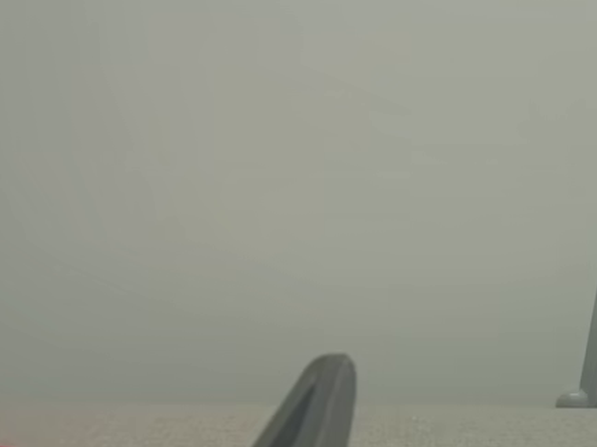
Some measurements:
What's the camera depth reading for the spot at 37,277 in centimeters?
About 71.6 cm
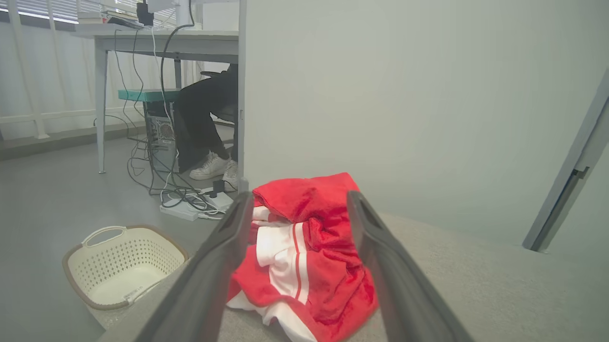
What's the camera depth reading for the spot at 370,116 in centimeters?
About 69.7 cm
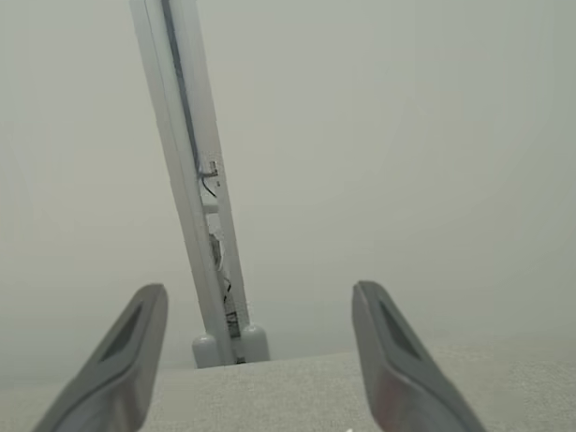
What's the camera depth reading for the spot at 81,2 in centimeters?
About 52.7 cm
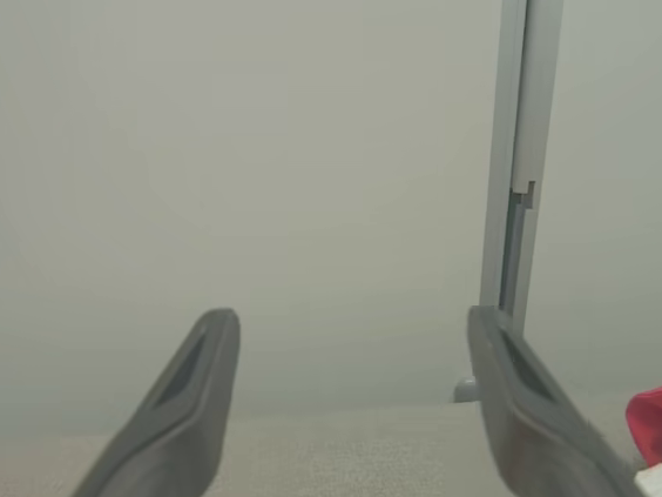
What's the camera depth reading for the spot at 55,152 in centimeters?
About 59.7 cm
